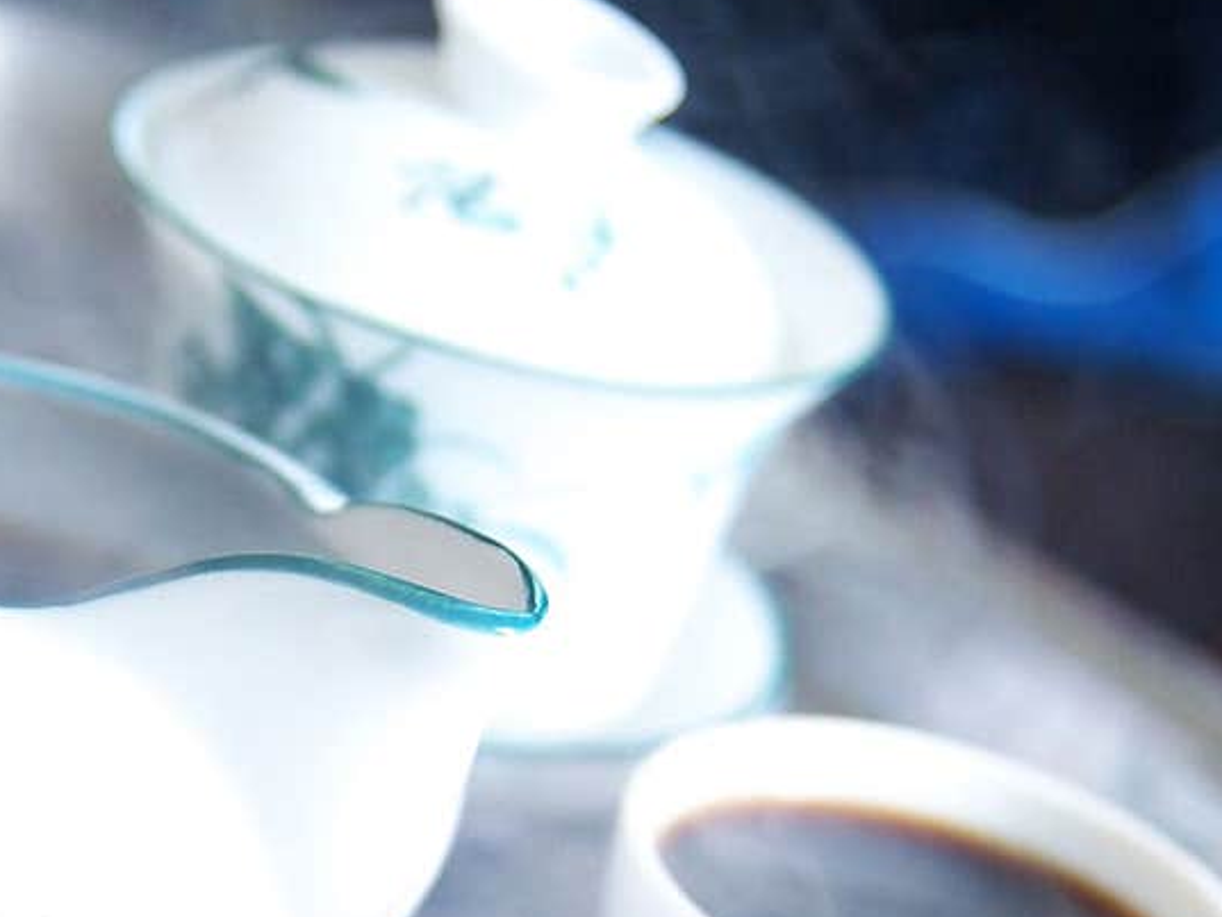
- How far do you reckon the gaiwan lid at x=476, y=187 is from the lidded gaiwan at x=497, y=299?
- 1.3 centimeters
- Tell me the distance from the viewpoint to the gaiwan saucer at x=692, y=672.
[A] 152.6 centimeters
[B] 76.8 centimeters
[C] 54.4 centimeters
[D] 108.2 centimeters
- C
